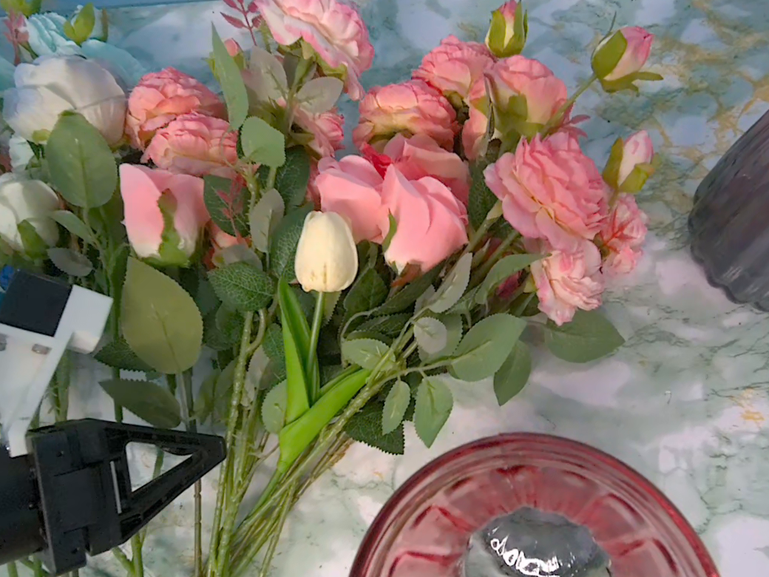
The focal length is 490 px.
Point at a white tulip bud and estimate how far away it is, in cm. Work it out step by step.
Location: (326, 260)
Edges: (296, 251), (356, 251)
Size in the image = 356 - 296 = 60 px
True size ≈ 3.4 cm
Distance from the camera = focal length * true size / size in the image = 490 * 3.4 / 60 = 27.8 cm
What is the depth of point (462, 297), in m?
0.292
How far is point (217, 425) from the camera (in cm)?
35.5
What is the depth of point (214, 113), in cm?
38.8
